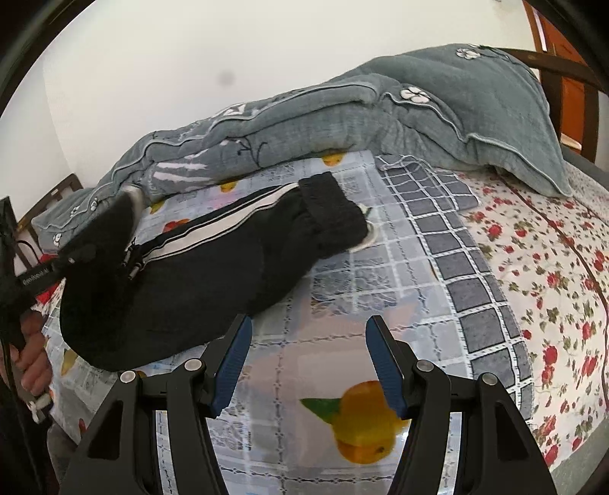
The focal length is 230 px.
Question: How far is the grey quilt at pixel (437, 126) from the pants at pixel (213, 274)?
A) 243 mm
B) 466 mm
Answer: B)

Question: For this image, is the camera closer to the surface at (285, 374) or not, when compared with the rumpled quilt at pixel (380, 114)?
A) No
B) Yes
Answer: B)

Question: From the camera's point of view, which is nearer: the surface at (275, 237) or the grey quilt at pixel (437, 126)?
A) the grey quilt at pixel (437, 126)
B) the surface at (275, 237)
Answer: B)

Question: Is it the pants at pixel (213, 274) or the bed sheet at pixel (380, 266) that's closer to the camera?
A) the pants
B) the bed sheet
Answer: B)

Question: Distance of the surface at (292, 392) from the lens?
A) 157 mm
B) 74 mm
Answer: A)

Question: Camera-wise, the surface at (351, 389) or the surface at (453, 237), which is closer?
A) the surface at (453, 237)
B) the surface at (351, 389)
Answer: B)

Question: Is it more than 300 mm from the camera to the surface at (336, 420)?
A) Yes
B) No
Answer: B)

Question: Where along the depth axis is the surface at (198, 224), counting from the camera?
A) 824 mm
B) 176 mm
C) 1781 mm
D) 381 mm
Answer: D)

